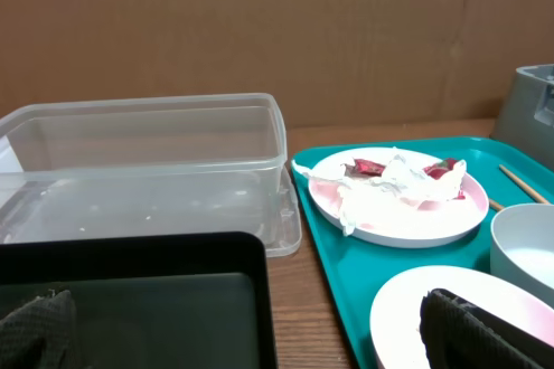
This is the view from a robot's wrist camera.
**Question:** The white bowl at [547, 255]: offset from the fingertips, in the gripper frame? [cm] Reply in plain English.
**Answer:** It's 26.2 cm to the right, 13.0 cm down and 18.2 cm forward.

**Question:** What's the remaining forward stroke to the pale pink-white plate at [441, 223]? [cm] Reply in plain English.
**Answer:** About 24.0 cm.

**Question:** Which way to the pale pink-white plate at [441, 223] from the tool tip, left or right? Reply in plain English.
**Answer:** The answer is right.

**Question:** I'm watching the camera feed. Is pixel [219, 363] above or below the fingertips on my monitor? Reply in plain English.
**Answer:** In the image, pixel [219, 363] is below the fingertips.

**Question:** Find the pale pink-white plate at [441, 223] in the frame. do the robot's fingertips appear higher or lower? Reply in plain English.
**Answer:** In the frame, the robot's fingertips appear lower than the pale pink-white plate at [441, 223].

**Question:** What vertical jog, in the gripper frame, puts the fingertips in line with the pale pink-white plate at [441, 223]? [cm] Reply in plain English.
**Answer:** The gripper should go 13.4 cm down.

